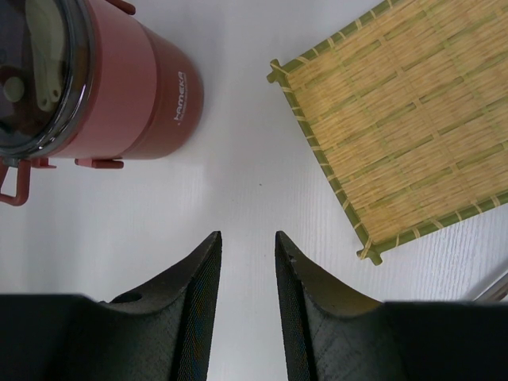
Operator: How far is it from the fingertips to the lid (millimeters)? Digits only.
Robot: 216
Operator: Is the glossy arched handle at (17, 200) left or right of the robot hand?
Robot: left
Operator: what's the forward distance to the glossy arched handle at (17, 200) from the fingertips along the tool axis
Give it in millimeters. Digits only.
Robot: 67
